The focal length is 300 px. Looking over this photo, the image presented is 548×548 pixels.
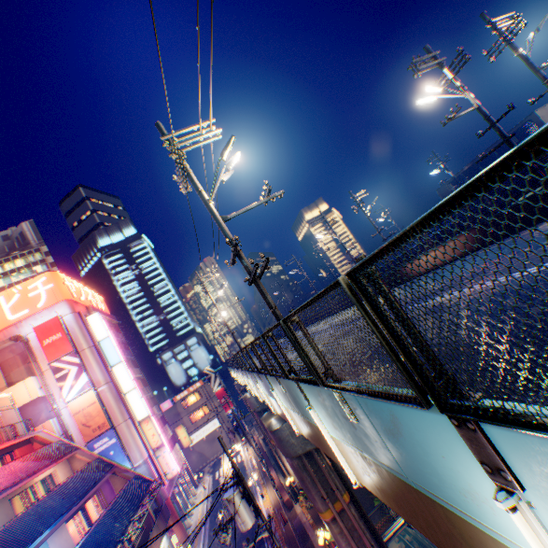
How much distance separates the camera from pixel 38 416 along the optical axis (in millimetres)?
31281

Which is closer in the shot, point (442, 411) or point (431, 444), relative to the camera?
point (442, 411)

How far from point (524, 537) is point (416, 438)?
0.92 metres

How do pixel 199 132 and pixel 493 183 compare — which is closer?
pixel 493 183

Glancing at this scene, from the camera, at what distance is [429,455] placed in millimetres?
2935

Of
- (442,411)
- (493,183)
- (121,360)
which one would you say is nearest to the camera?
(493,183)

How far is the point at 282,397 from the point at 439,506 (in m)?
7.45

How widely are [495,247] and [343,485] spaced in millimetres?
13715

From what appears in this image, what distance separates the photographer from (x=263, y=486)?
105 ft

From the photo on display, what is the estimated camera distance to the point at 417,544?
24.2m

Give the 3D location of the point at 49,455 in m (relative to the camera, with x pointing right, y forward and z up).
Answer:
(-17.89, 24.33, -14.39)

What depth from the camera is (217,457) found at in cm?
5296

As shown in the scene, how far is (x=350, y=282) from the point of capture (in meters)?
2.25

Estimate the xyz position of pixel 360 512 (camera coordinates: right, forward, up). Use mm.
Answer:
(4199, 14636, -11482)

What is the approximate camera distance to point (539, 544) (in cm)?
202

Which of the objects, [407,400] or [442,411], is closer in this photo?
[442,411]

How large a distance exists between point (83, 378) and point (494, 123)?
130ft

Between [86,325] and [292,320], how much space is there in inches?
1501

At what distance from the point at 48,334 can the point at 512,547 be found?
4027 centimetres

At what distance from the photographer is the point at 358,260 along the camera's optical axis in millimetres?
2381

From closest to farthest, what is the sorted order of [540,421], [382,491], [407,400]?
[540,421]
[407,400]
[382,491]

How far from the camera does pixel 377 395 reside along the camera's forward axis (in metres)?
2.97

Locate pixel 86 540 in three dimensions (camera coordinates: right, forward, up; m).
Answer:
(-10.71, 17.58, -15.19)
